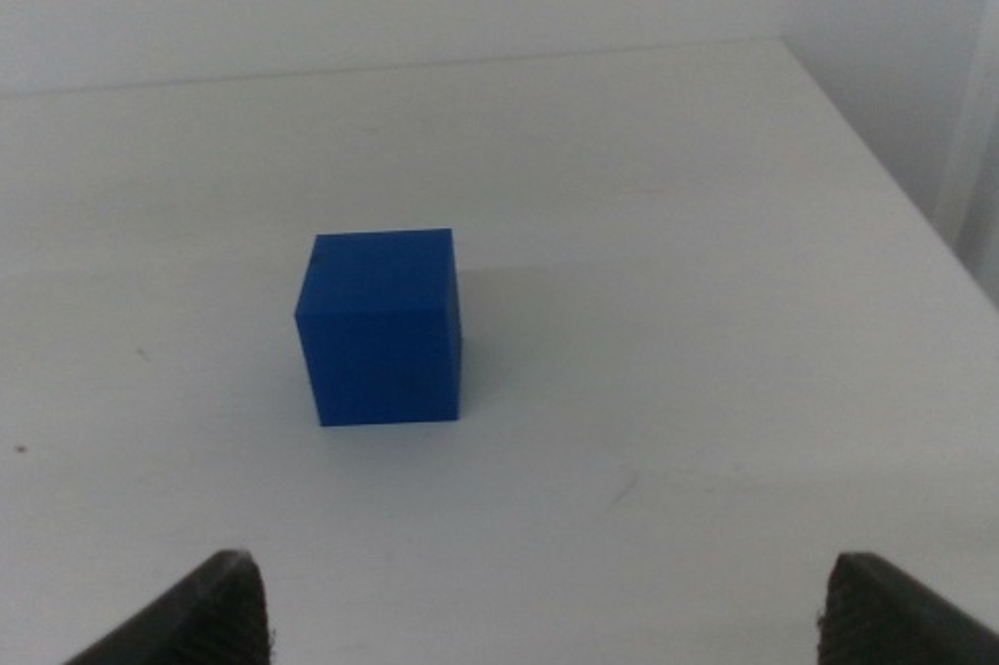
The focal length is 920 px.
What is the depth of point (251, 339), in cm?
38.1
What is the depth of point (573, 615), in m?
0.266
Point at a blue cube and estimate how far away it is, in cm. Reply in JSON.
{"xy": [378, 315], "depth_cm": 30.2}
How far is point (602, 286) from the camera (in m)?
0.397
